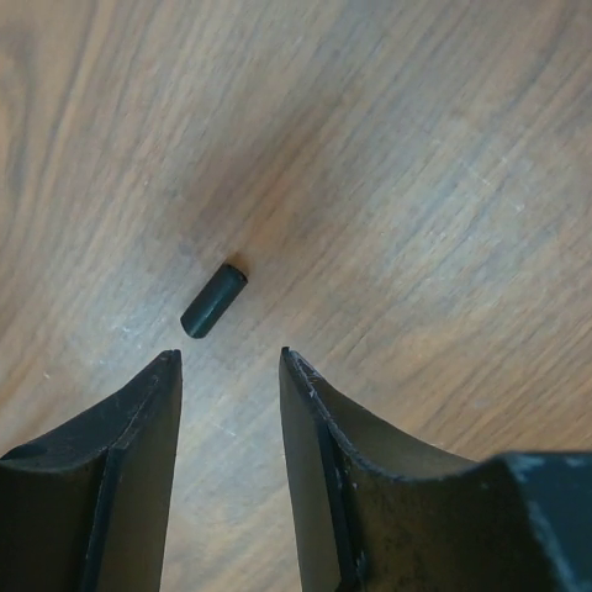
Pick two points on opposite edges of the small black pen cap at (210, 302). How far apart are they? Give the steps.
True size ≈ 3.2 cm
Endpoints: (186, 332), (237, 270)
Apparent size = √((237 - 186)² + (332 - 270)²) = 80 px
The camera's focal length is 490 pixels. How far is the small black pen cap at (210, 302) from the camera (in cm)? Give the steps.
Distance = focal length × true size / apparent size = 490 × 3.2 / 80 = 19.6 cm
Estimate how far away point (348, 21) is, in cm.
15.7
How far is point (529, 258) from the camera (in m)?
0.178
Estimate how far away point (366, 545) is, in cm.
6.1
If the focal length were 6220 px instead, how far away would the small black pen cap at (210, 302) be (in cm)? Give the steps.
Distance = focal length × true size / apparent size = 6220 × 3.2 / 80 = 248.8 cm
